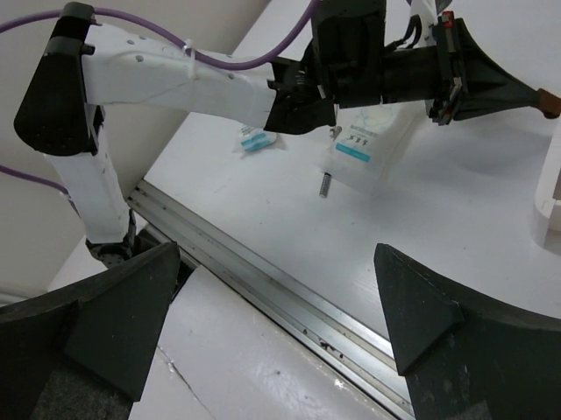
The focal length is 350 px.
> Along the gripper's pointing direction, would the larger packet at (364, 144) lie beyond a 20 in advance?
no
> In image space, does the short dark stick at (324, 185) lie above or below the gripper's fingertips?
above
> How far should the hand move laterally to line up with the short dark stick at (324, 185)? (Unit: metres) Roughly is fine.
0.06 m right
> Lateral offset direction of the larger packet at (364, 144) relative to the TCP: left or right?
right
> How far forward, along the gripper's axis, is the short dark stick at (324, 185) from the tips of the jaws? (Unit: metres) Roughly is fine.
approx. 0.29 m
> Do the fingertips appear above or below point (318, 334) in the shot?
above
